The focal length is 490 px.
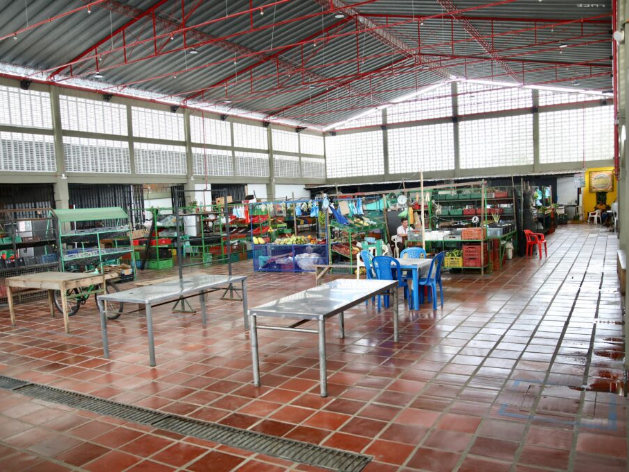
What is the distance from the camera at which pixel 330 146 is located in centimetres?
3006

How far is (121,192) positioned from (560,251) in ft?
49.8

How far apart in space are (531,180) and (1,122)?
24.5 m

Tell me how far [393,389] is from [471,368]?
0.98m

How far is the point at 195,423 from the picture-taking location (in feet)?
13.0

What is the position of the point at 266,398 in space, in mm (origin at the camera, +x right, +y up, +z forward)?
(-435, -1463, 4429)

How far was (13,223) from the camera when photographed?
998 centimetres

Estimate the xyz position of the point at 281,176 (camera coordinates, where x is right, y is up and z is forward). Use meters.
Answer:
(-1.75, 3.15, 26.00)

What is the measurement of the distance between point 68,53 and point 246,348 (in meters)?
11.9

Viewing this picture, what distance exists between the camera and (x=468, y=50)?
61.7 feet

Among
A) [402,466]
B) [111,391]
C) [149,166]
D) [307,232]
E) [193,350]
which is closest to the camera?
[402,466]

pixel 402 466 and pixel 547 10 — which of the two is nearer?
pixel 402 466

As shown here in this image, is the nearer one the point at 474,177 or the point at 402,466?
the point at 402,466

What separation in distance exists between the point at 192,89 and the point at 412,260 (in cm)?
1339

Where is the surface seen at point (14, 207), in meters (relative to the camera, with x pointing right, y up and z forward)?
(-9.74, 0.92, 15.77)

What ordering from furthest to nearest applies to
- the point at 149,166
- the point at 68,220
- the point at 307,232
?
the point at 307,232
the point at 149,166
the point at 68,220

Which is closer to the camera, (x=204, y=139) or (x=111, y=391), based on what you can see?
(x=111, y=391)

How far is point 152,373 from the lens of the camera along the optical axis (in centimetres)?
528

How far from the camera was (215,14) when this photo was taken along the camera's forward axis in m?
13.4

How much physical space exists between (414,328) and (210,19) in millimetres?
10856

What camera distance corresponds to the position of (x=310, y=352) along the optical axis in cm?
573

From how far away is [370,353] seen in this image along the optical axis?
5543mm

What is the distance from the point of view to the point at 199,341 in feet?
21.2
